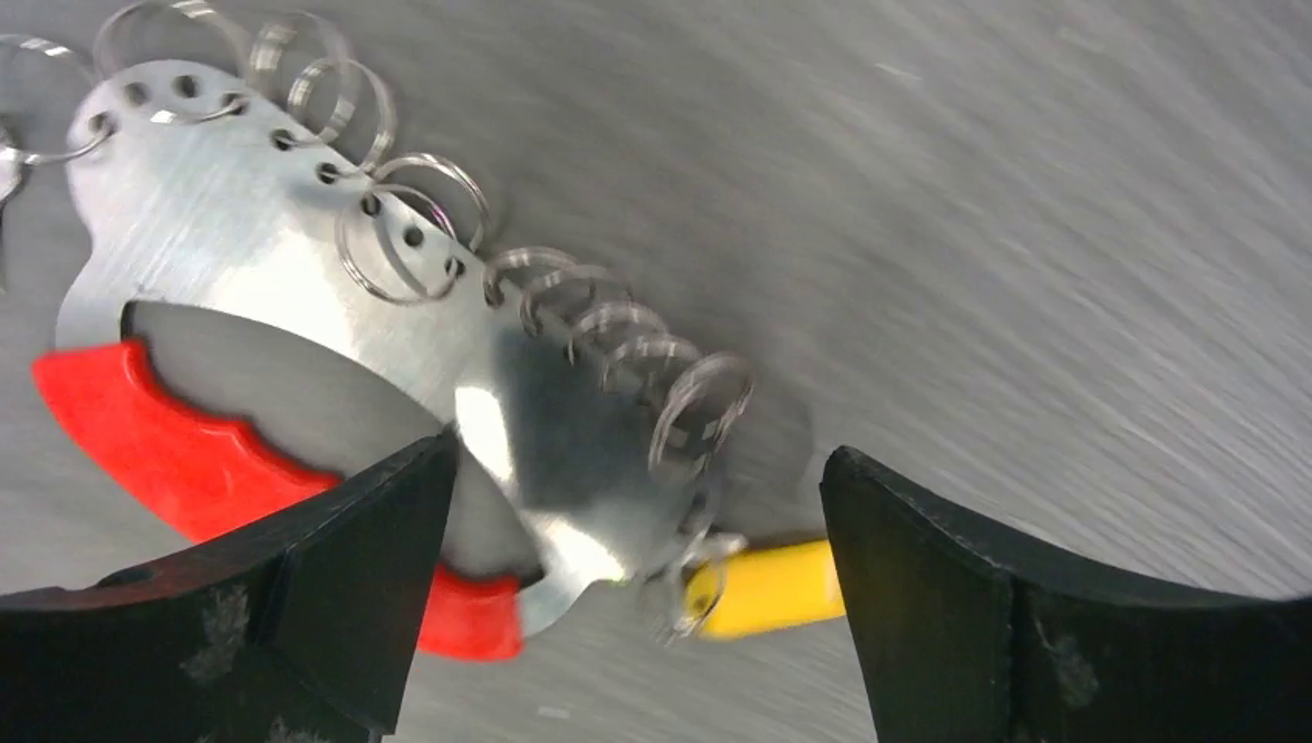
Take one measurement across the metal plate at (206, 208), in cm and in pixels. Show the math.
True size ≈ 14.7 cm
Edge pixels: (70, 164), (674, 535)
Size in pixels = √((674 - 70)² + (535 - 164)²) = 709 px
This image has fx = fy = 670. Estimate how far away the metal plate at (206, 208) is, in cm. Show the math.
Depth = focal length · true size / size in pixels = 670 · 14.7 / 709 = 13.9 cm
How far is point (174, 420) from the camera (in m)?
0.140
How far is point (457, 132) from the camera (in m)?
0.136
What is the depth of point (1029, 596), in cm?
7.0
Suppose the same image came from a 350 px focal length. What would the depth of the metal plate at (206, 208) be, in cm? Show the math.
Depth = focal length · true size / size in pixels = 350 · 14.7 / 709 = 7.3 cm
